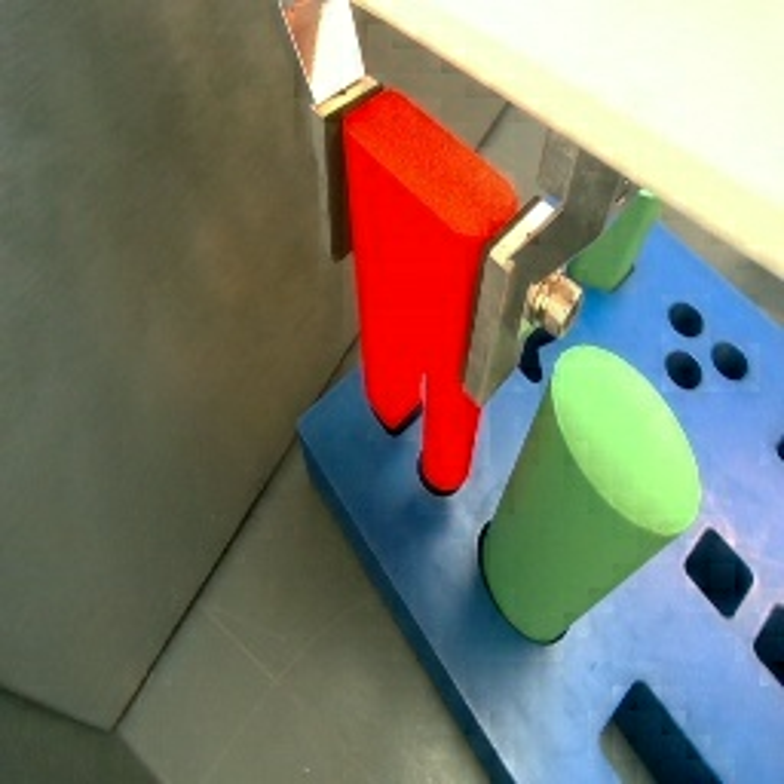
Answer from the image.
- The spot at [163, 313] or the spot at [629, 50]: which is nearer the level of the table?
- the spot at [163, 313]
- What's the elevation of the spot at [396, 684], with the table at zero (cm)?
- roughly 0.0 centimetres
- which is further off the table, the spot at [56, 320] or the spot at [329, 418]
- the spot at [56, 320]
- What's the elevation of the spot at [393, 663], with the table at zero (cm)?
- roughly 0.0 centimetres
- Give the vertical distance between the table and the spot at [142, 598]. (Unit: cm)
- roughly 2.2 centimetres
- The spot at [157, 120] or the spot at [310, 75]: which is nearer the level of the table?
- the spot at [157, 120]
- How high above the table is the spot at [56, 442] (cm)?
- roughly 7.1 centimetres
